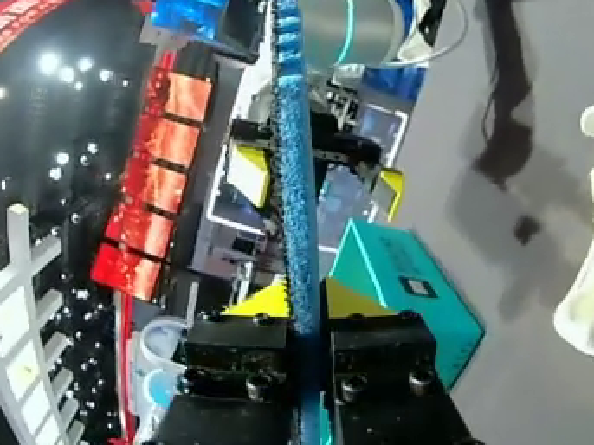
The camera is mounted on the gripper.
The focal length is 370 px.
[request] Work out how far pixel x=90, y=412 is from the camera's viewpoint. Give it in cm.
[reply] about 667.2 centimeters
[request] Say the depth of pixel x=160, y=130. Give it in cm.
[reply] about 607.9 centimeters
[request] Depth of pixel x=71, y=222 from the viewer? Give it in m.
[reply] about 5.931 meters
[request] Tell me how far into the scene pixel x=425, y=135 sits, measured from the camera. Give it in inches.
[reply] about 32.0 inches
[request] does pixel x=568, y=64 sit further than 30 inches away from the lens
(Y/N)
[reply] N
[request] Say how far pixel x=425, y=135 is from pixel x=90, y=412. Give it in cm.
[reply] about 911.9 centimeters
